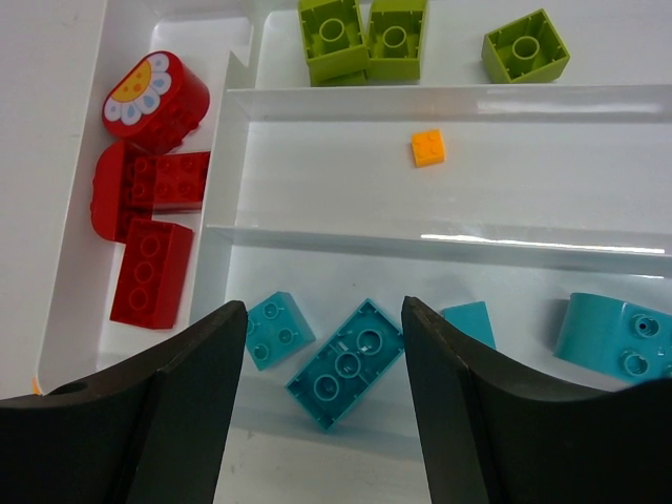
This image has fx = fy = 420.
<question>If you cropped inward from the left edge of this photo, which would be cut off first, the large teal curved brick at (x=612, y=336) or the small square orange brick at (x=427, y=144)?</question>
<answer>the small square orange brick</answer>
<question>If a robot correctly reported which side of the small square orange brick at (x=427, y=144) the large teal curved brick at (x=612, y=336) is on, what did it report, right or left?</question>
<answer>right</answer>
